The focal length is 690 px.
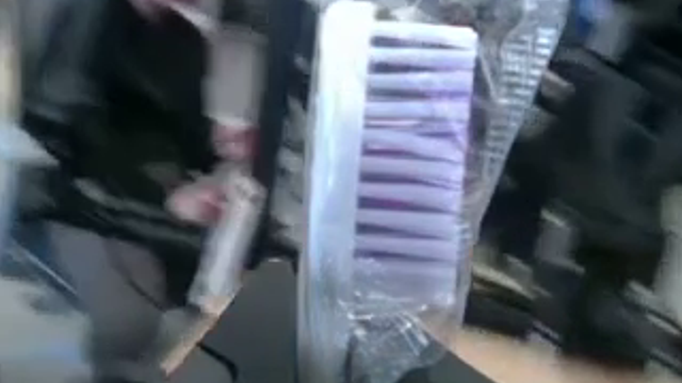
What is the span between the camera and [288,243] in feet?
2.695

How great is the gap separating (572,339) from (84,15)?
0.618 m

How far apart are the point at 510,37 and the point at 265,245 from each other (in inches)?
27.85

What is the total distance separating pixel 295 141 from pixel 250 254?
0.132 m

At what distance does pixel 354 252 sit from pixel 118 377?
50.2cm

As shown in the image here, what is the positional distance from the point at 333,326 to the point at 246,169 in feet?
2.219

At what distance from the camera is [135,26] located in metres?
0.783

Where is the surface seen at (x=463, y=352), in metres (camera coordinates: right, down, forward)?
(0.112, 0.152, 0.687)

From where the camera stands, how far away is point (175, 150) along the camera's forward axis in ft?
2.734

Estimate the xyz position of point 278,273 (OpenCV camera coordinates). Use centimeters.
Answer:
(-0.9, 1.2, 10.0)

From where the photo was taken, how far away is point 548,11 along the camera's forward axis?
0.274ft

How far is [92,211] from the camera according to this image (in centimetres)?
80.9

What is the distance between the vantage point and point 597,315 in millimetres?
721

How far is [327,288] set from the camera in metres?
0.075

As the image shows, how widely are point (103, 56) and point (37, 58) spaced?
0.081 metres

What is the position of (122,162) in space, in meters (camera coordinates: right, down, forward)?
(-0.270, -0.035, 0.824)

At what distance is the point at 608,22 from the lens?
1.375 feet

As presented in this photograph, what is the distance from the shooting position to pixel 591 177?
13.73 inches
